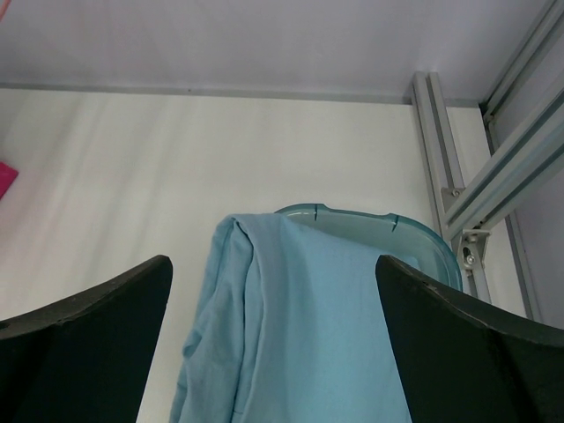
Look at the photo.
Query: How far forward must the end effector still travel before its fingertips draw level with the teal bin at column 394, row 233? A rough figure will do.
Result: 178 mm
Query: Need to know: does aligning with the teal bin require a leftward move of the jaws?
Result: nope
